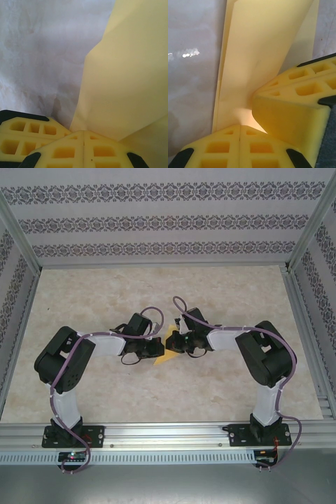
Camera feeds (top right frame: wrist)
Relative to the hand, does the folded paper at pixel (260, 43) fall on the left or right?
Should be right.
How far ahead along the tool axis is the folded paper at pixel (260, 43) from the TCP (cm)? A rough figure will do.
Approximately 2 cm.
